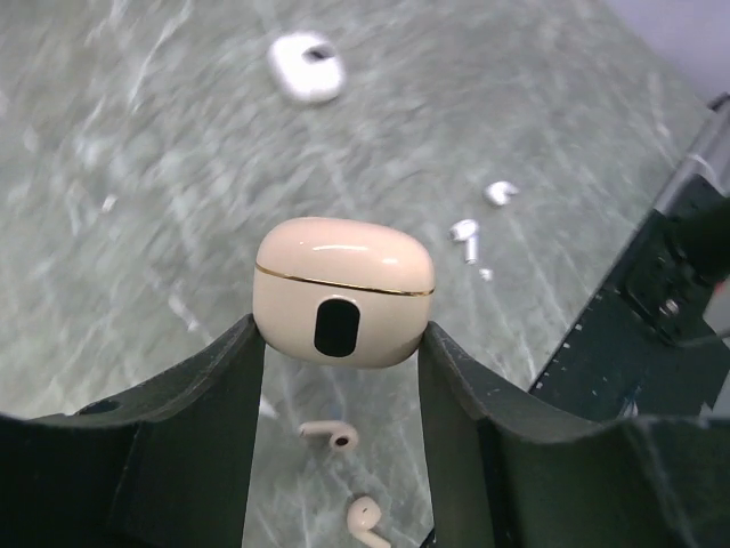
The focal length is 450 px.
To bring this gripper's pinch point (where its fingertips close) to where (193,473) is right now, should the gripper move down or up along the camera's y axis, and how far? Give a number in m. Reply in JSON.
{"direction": "down", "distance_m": 0.018}

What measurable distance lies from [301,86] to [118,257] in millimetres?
162

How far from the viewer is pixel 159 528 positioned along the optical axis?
2.81 inches

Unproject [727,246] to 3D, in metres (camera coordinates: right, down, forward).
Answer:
(0.286, -0.024, 0.348)

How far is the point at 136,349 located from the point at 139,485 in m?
0.185

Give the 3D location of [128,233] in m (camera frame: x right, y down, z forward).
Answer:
(-0.131, -0.024, 0.246)

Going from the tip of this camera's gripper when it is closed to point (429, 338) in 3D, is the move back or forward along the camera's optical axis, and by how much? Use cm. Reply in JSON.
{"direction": "back", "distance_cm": 2.0}

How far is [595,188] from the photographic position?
15.55 inches

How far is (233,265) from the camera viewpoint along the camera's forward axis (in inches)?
10.21

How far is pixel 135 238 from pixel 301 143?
0.412ft

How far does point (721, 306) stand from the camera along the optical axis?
0.386 meters

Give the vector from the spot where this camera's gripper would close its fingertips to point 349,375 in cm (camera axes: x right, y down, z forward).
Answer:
(-0.2, 3.9, 10.9)

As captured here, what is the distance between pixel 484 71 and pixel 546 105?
6.9 centimetres

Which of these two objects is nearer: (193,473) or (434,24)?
(193,473)

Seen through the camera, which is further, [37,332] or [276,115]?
[276,115]

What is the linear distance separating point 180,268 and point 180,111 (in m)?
0.109

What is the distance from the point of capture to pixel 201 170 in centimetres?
27.5

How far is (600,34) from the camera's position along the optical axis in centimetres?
50.1

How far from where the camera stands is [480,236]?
0.330 metres

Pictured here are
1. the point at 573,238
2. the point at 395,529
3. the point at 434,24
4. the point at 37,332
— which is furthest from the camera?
the point at 434,24

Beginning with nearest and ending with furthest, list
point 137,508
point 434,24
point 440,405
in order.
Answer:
1. point 137,508
2. point 440,405
3. point 434,24

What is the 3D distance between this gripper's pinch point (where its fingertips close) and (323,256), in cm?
3.6

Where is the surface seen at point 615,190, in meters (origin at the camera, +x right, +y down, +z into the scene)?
(0.230, -0.079, 0.404)

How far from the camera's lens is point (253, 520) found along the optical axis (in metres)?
0.215

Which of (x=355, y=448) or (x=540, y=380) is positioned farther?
(x=540, y=380)

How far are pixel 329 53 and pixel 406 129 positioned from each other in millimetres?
79

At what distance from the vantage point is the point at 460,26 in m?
0.418
